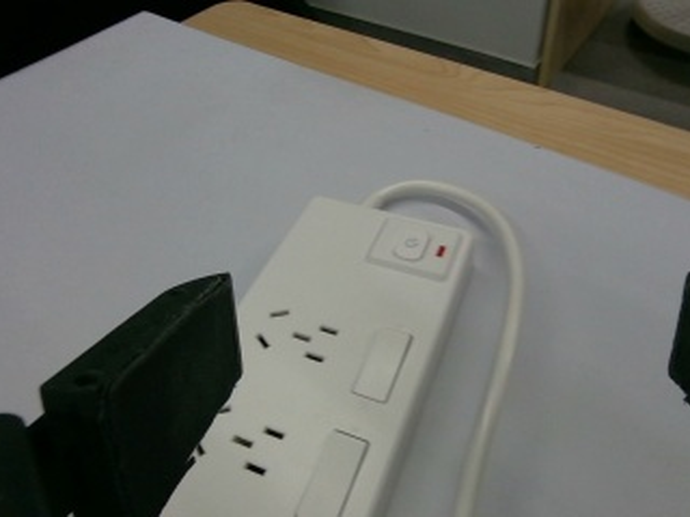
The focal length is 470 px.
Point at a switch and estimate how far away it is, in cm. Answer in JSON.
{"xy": [341, 453], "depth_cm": 15.9}
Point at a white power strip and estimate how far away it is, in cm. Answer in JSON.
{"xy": [348, 304], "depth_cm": 19.6}
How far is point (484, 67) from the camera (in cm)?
145.6
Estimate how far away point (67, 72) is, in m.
0.38
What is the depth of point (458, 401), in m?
0.19
